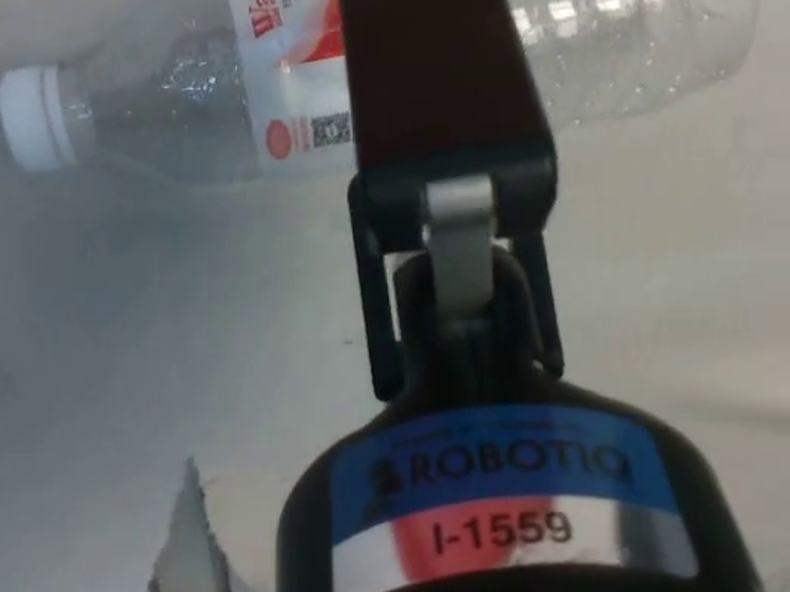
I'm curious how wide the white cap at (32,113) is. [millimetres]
Approximately 18 mm.
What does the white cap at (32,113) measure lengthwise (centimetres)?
That's around 3.0 cm.
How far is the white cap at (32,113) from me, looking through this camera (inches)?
Approximately 10.7 in.
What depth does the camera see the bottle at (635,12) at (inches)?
Somewhere near 10.5 in.
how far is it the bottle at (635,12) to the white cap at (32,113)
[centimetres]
About 17.6 cm.
